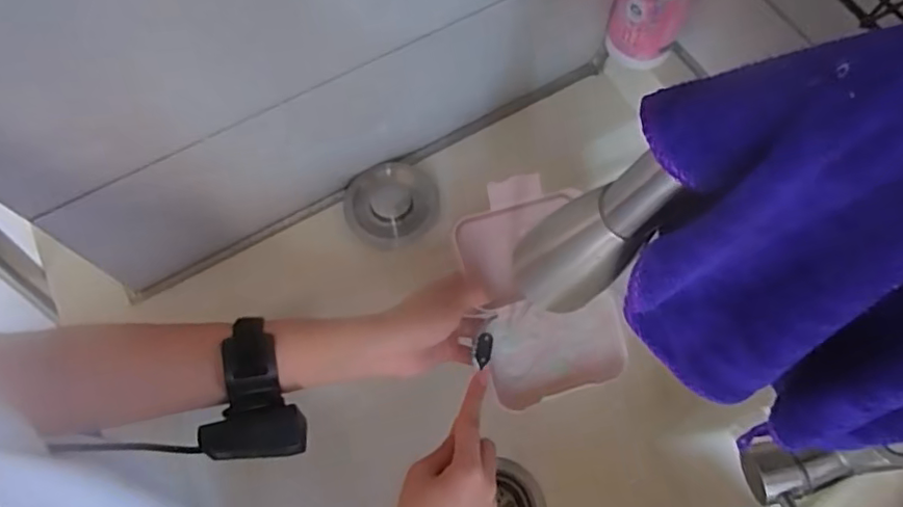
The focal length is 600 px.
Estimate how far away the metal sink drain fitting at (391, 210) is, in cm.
54.8
